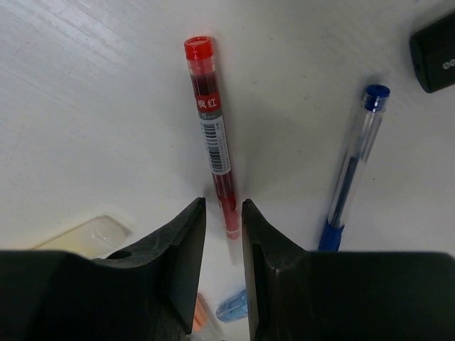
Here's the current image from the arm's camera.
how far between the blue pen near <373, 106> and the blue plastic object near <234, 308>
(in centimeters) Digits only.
19.5

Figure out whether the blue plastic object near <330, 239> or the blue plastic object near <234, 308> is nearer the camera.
blue plastic object near <330, 239>

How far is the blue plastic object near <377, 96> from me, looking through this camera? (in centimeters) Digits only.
10.5

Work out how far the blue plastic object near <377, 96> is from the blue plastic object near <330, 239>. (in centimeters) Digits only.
9.4

